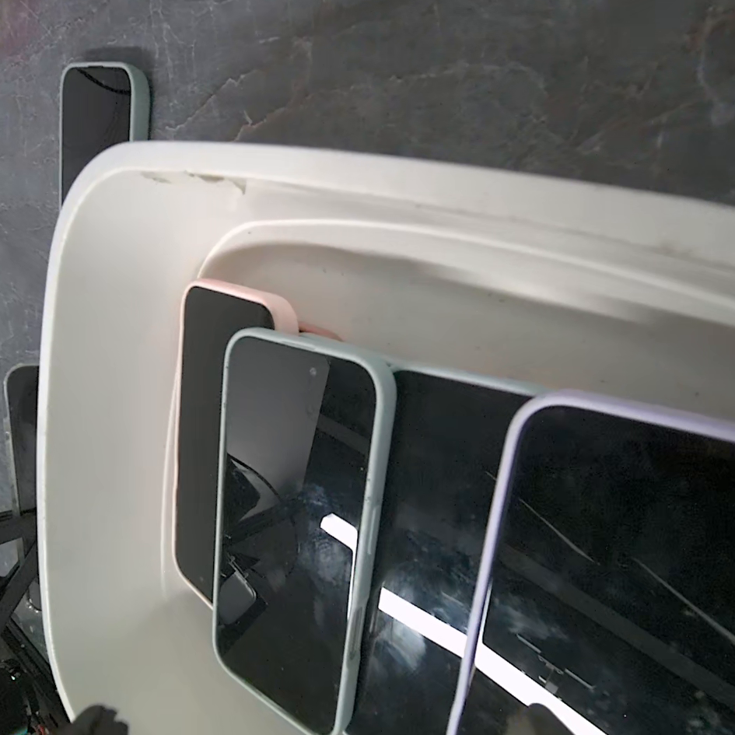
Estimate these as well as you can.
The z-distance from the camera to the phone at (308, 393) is 19 cm.
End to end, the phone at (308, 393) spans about 15 cm.
